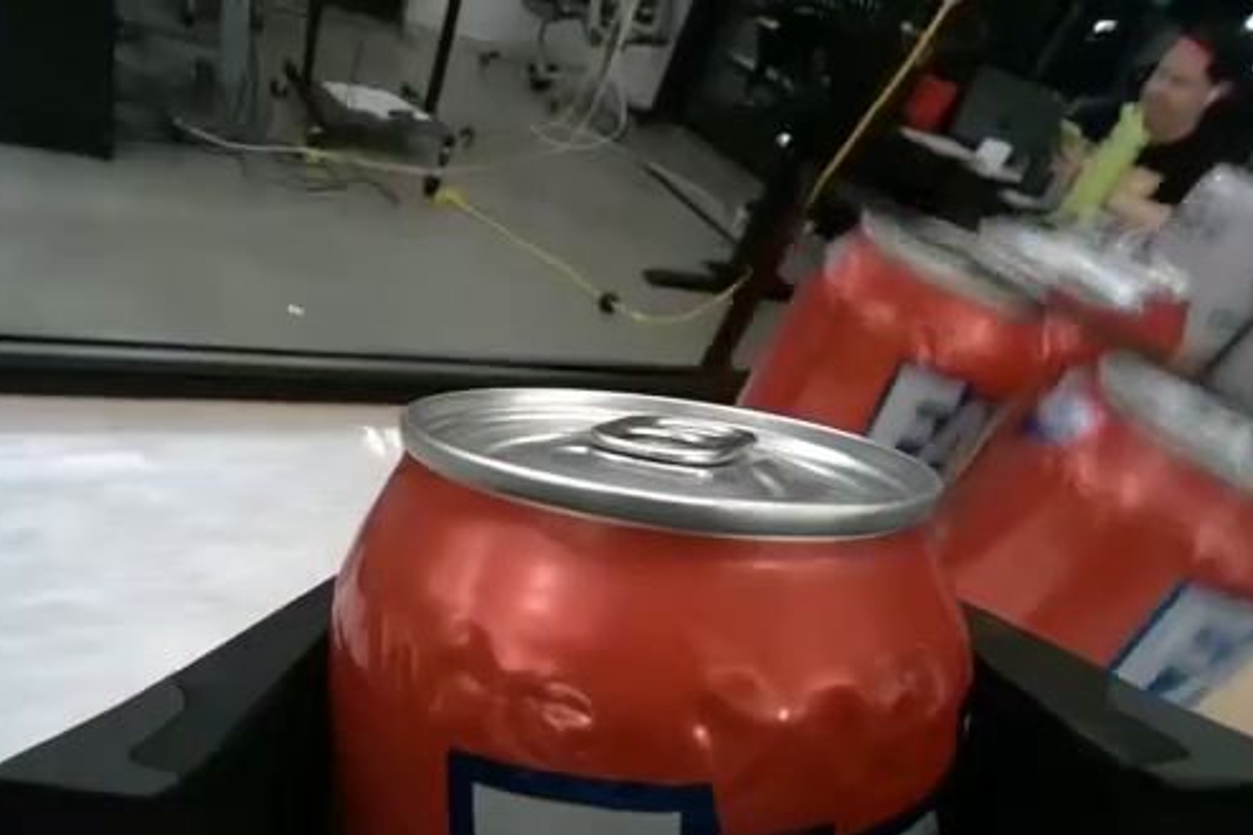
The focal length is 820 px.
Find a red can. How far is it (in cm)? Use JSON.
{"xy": [653, 661], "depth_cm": 6.4}
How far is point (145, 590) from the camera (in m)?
0.269
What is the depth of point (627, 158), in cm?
401.6
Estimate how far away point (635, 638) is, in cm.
6.4
